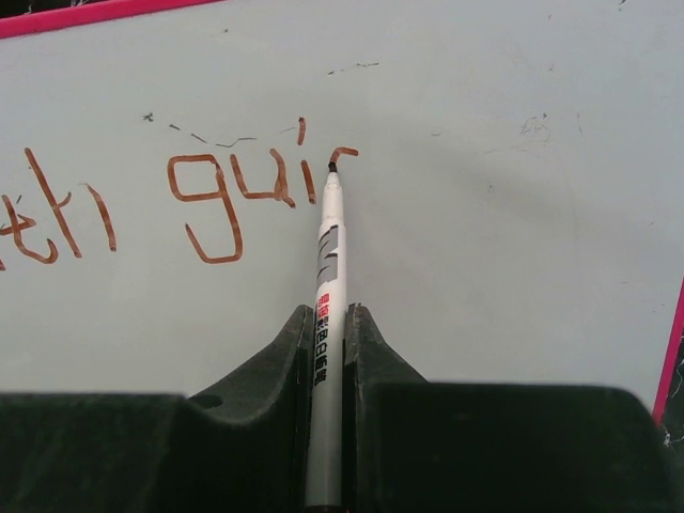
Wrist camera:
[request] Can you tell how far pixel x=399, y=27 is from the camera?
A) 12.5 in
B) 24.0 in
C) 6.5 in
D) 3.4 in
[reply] C) 6.5 in
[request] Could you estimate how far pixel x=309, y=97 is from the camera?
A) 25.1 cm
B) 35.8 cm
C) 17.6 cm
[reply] C) 17.6 cm
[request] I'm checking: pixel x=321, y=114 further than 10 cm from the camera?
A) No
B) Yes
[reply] B) Yes
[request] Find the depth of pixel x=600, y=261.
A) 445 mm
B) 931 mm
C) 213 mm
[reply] C) 213 mm
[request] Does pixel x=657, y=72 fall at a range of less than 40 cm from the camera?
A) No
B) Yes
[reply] B) Yes
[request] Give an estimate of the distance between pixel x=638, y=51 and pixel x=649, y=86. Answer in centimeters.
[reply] 1.5 cm.
